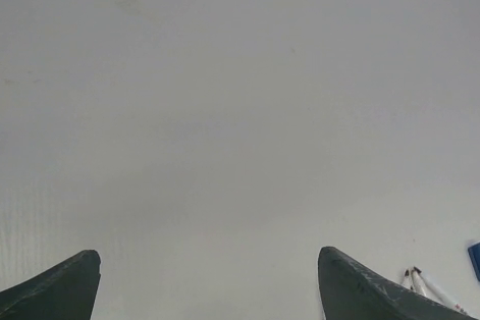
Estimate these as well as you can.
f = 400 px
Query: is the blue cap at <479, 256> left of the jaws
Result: No.
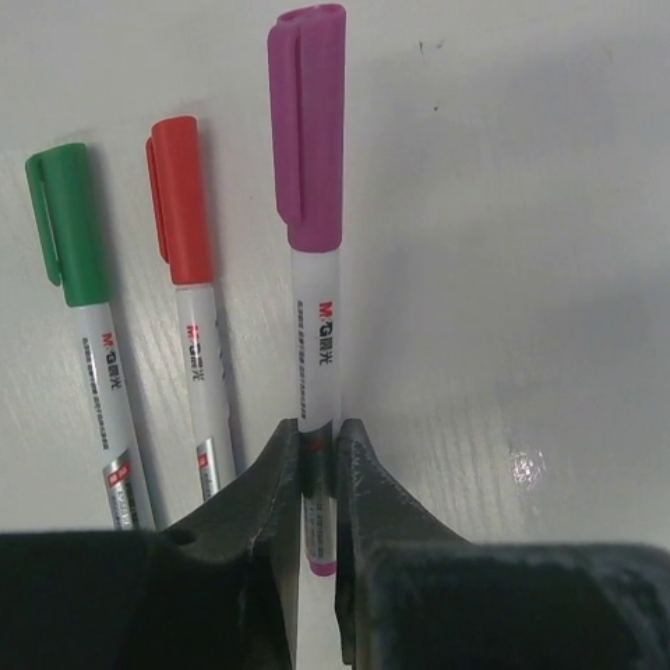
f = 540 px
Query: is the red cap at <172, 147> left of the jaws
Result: Yes.
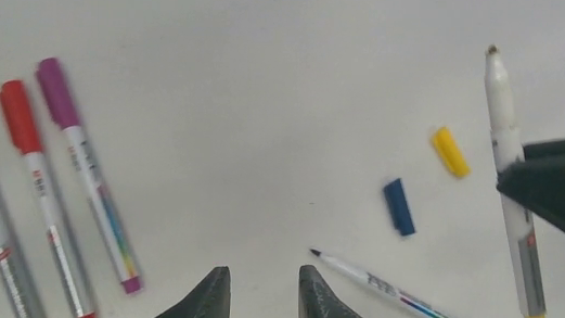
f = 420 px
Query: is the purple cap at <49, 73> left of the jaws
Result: Yes.
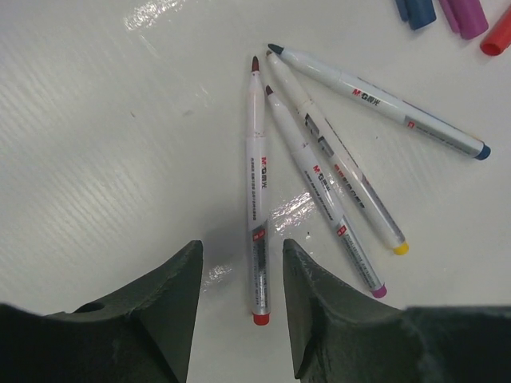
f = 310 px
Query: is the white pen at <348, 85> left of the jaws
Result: No.
